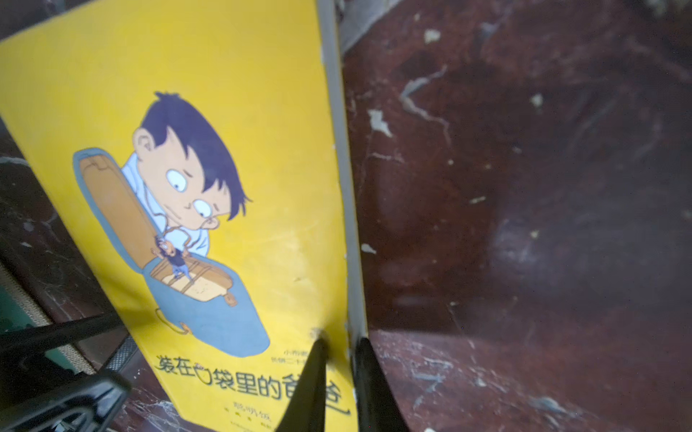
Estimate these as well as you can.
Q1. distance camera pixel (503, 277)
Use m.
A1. approximately 0.076 m

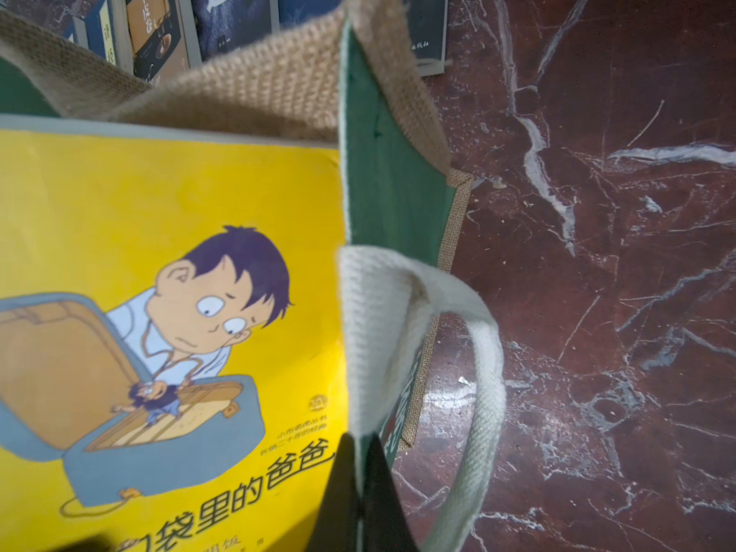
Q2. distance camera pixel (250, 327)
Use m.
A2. approximately 0.107 m

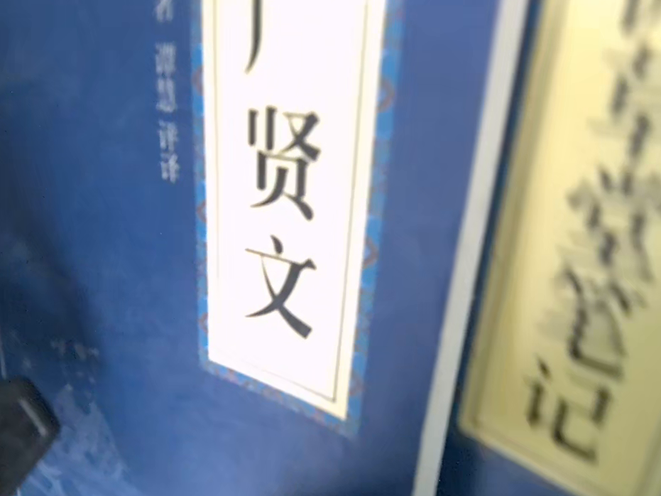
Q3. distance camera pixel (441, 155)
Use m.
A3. approximately 0.062 m

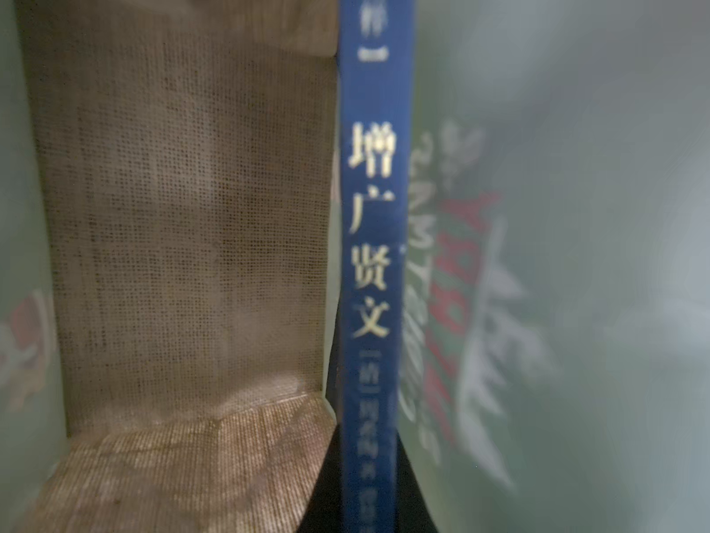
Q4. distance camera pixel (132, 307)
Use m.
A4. approximately 0.177 m

